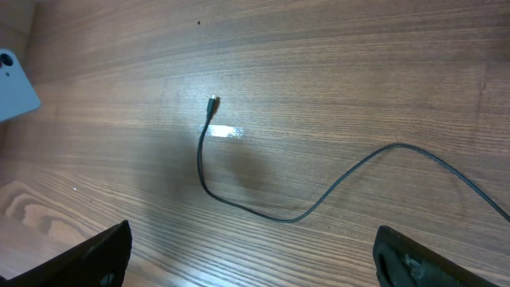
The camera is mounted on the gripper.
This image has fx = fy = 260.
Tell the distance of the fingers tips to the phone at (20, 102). 33.1 centimetres
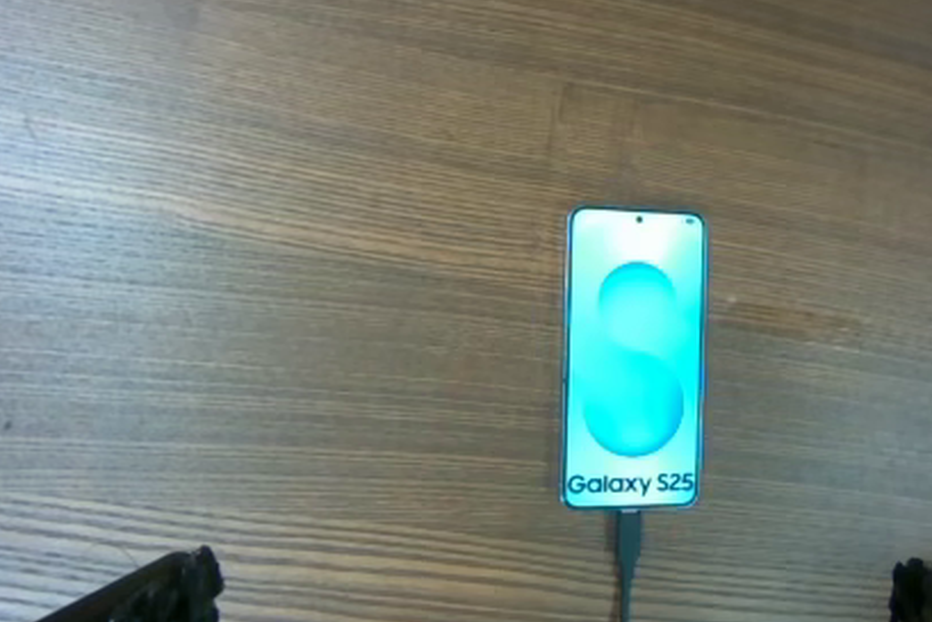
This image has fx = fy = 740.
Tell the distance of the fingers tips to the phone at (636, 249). 27.4 centimetres
